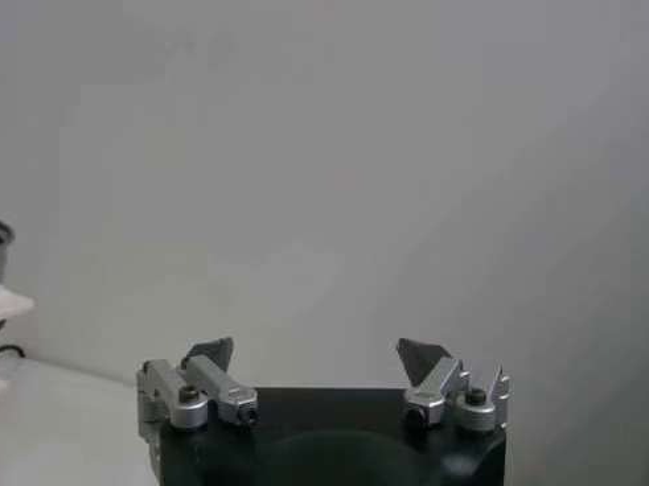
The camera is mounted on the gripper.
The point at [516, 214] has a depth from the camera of 55 cm.
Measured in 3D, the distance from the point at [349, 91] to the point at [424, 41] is 11 cm.
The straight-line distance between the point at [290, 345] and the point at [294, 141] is 27 cm.
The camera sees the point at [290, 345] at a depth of 58 cm.
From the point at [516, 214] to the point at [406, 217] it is 13 cm.
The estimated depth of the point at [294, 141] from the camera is 54 cm.
